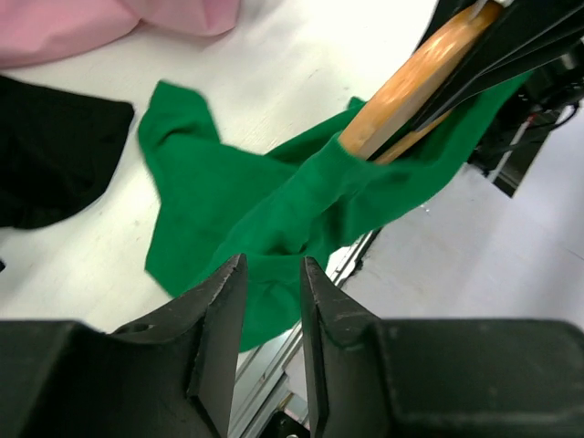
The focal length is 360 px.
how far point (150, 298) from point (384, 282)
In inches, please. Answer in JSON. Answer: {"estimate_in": 11.3}
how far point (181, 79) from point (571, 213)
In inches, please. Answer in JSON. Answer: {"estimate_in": 22.8}
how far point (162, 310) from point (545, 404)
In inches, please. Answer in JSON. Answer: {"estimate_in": 3.1}
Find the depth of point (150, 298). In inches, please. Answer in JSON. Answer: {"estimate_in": 16.6}
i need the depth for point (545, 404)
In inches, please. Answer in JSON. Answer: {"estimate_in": 1.2}
